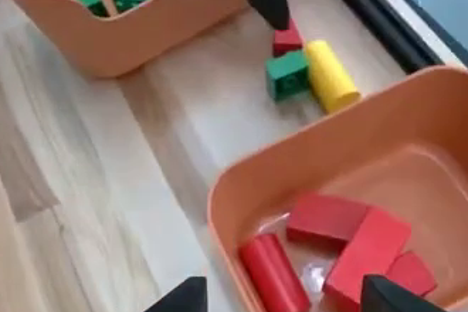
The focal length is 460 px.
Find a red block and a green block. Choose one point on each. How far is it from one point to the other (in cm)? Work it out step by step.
Red block: pixel (325, 216), depth ~ 32.8 cm
Green block: pixel (288, 67), depth ~ 37.7 cm
Difference across the image ~ 12.4 cm
Depth difference = 37.7 - 32.8 = 4.9 cm
Straight-line distance = sqrt(difference across the image**2 + depth difference**2) = sqrt(12.4**2 + 4.9**2) = 13.3 cm
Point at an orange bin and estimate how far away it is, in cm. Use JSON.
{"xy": [430, 152], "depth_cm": 36.1}
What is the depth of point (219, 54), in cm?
43.0
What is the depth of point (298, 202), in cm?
33.4
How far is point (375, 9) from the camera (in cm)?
40.6
